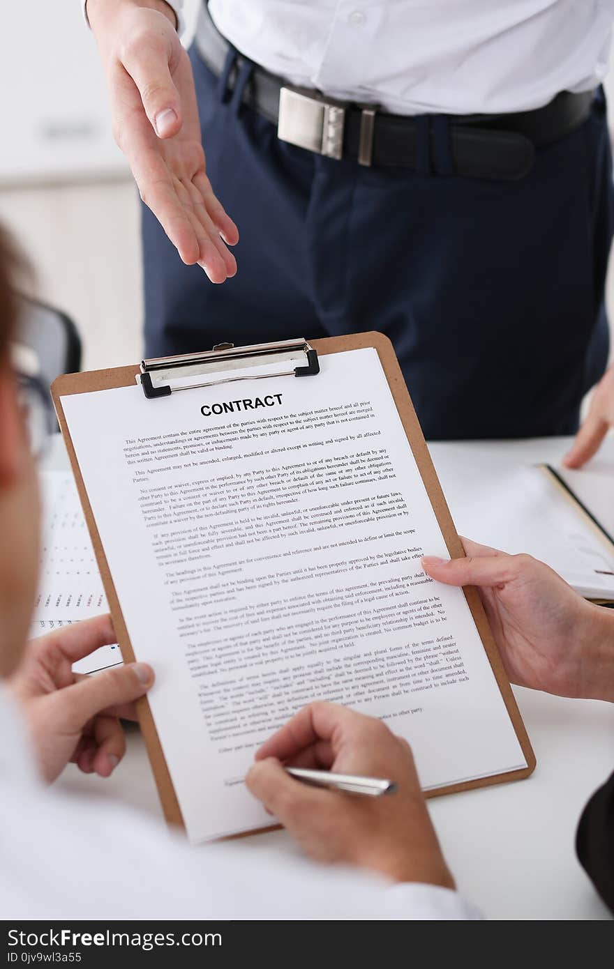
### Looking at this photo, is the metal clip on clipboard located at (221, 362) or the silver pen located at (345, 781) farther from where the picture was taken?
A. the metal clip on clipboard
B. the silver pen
A. the metal clip on clipboard

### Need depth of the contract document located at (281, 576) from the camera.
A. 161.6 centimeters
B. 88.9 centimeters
B. 88.9 centimeters

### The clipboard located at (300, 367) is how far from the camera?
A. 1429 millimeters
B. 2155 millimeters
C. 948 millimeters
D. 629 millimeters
C. 948 millimeters

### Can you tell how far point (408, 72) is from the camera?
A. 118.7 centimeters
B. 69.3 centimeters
A. 118.7 centimeters

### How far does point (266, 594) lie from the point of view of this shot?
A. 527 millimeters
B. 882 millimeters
B. 882 millimeters

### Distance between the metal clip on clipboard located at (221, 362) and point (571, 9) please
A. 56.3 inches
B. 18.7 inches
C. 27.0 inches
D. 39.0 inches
B. 18.7 inches

